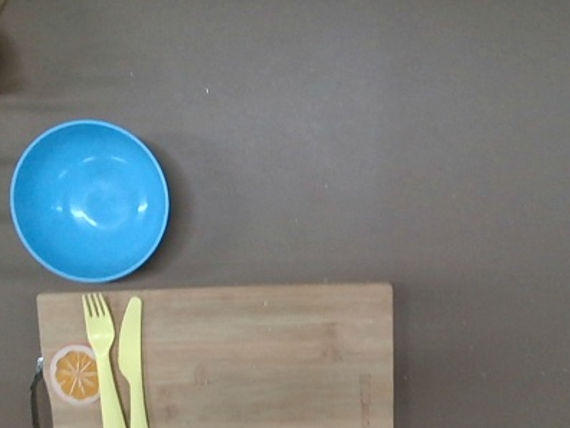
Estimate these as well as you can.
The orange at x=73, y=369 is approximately 46 millimeters in width.
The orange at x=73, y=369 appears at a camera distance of 520 millimeters.
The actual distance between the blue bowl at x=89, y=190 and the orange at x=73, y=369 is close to 168 millimeters.
